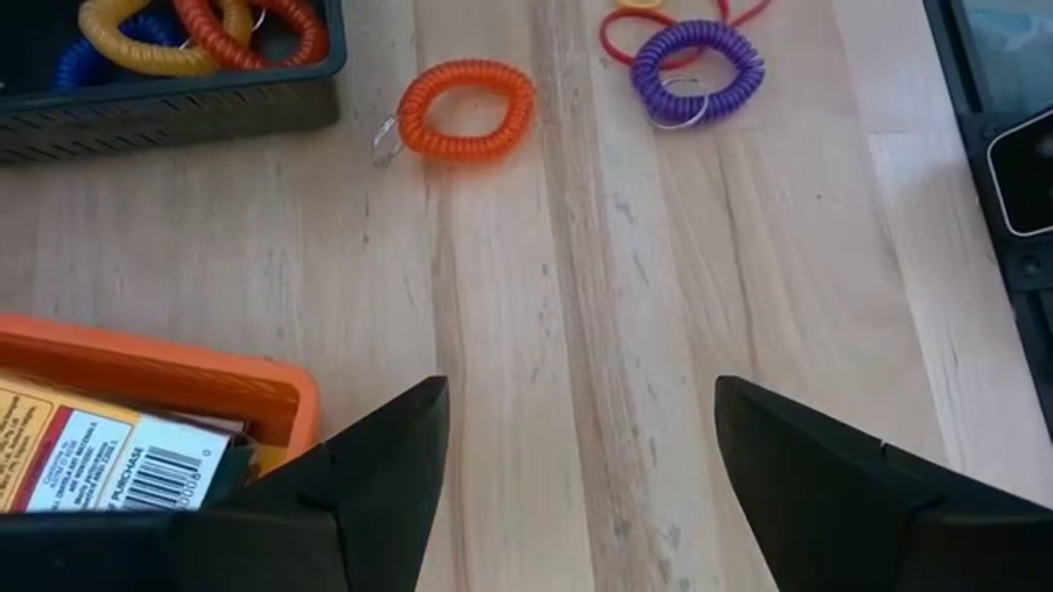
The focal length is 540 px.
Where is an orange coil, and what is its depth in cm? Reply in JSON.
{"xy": [487, 74], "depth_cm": 20.7}
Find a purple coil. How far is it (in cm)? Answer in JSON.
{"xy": [693, 33], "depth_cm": 21.9}
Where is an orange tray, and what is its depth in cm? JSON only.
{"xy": [158, 375], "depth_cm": 14.1}
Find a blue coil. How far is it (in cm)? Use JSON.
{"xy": [86, 68], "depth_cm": 19.6}
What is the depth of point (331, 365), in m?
0.189
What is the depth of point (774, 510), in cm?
8.4
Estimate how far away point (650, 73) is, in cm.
21.5
